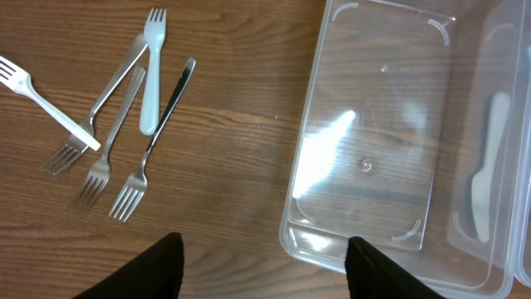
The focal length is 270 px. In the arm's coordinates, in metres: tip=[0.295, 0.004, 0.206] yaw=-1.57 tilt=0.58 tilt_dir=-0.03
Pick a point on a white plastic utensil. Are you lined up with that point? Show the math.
White plastic utensil: pixel (482, 179)
Going straight down, the gripper lands at: (261, 204)
Gap right in the image ~ 0.259 m
Gap up in the image ~ 0.029 m
Image right, in the arm's axes = (cos(yaw), sin(yaw)) = (cos(-1.57), sin(-1.57)) = (0.001, -1.000)
Image up, in the arm's axes = (-sin(yaw), cos(yaw)) = (1.000, 0.001)
Move = gap right * image right + gap up * image up = 0.259 * (0.001, -1.000) + 0.029 * (1.000, 0.001) = (0.029, -0.259) m
Goal = tip + move = (0.295, 0.004) + (0.029, -0.259) = (0.324, -0.255) m
Length of the move = sqrt(0.029**2 + (-0.259)**2) = 0.261 m
Lined up (within 0.02 m)? 0.261 >= 0.02, so no
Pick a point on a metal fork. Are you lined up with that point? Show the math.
Metal fork: pixel (133, 190)
Going straight down, the gripper lands at: (261, 204)
Gap right in the image ~ -0.146 m
Gap up in the image ~ 0.014 m
Image right, in the arm's axes = (cos(yaw), sin(yaw)) = (cos(-1.57), sin(-1.57)) = (0.001, -1.000)
Image up, in the arm's axes = (-sin(yaw), cos(yaw)) = (1.000, 0.001)
Move = gap right * image right + gap up * image up = -0.146 * (0.001, -1.000) + 0.014 * (1.000, 0.001) = (0.014, 0.146) m
Goal = tip + move = (0.295, 0.004) + (0.014, 0.146) = (0.309, 0.150) m
Length of the move = sqrt(0.014**2 + 0.146**2) = 0.147 m
Lined up (within 0.02 m)? 0.147 >= 0.02, so no
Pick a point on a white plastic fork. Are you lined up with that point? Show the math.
White plastic fork: pixel (15, 77)
Going straight down, the gripper lands at: (261, 204)
Gap right in the image ~ -0.292 m
Gap up in the image ~ 0.144 m
Image right, in the arm's axes = (cos(yaw), sin(yaw)) = (cos(-1.57), sin(-1.57)) = (0.001, -1.000)
Image up, in the arm's axes = (-sin(yaw), cos(yaw)) = (1.000, 0.001)
Move = gap right * image right + gap up * image up = -0.292 * (0.001, -1.000) + 0.144 * (1.000, 0.001) = (0.144, 0.292) m
Goal = tip + move = (0.295, 0.004) + (0.144, 0.292) = (0.439, 0.296) m
Length of the move = sqrt(0.144**2 + 0.292**2) = 0.326 m
Lined up (within 0.02 m)? 0.326 >= 0.02, so no
